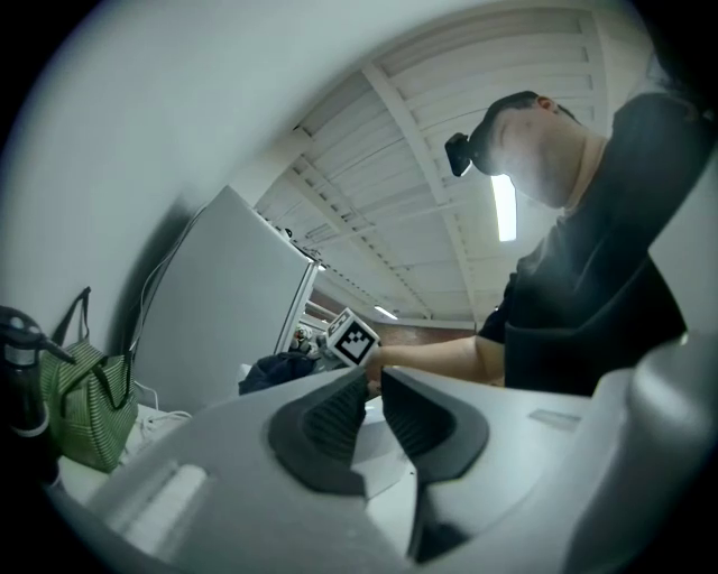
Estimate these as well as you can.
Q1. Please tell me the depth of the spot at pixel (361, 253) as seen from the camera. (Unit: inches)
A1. 112.6

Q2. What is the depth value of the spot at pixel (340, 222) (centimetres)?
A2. 247.7

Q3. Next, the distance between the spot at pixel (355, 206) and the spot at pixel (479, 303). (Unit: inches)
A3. 146.4

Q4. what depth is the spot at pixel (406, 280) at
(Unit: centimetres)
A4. 375.6

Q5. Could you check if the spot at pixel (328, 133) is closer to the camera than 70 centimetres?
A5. Nope

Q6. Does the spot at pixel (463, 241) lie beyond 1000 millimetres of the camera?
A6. Yep

